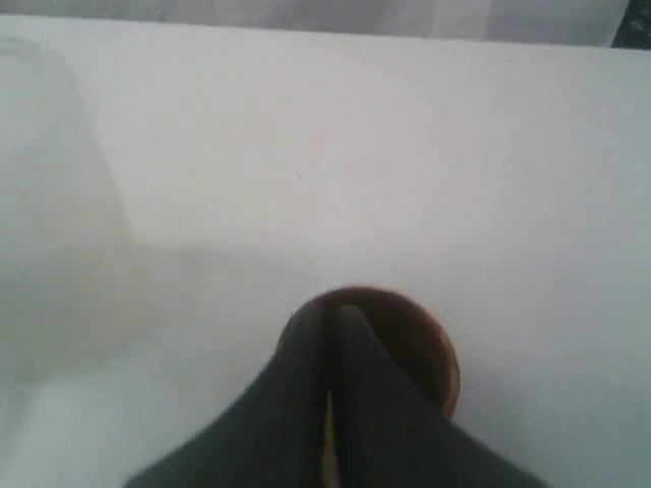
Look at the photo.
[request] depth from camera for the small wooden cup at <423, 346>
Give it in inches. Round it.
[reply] 7in.
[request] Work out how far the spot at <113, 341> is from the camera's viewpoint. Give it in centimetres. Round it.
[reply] 26cm.
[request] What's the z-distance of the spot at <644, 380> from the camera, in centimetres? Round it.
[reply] 26cm.
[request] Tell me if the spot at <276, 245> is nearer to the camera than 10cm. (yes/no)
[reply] No.
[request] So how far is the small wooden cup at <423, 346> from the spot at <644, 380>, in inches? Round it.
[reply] 6in.
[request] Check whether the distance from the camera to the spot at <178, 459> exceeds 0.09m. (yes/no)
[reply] No.
